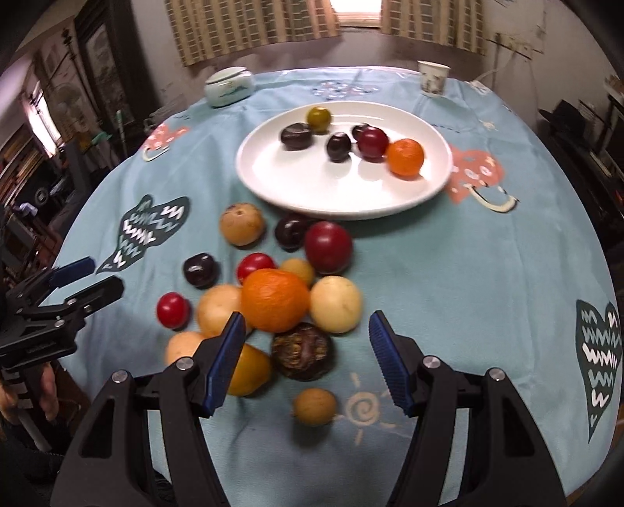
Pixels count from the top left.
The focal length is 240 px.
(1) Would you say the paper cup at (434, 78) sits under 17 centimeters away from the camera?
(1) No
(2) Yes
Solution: (1)
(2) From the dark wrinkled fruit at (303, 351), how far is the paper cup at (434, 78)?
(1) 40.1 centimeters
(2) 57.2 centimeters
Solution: (2)
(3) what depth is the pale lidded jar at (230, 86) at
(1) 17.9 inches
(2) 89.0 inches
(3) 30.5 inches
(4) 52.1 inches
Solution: (1)
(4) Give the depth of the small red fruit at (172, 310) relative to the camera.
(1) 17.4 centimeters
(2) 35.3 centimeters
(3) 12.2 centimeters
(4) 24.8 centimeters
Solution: (1)
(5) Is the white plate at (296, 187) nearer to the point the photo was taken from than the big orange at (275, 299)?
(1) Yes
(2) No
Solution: (2)
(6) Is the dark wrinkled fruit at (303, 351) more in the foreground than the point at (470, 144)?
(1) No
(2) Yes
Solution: (2)
